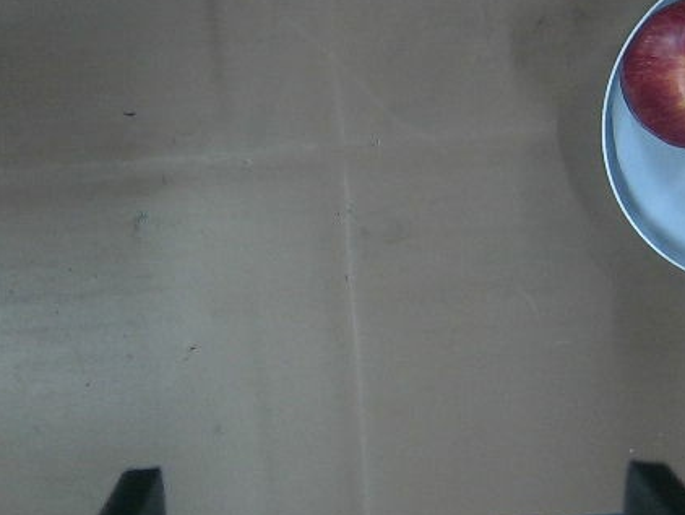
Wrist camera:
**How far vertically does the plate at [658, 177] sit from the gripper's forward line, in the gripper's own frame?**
Measured in the wrist cam image, the plate's vertical distance from the end effector's aim line is 53 mm up.

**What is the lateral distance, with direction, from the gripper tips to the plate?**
Taken left-right from the claw, the plate is located 168 mm to the right.

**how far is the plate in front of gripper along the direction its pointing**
In the pointing direction, the distance still to close between the jaws and the plate is 266 mm.

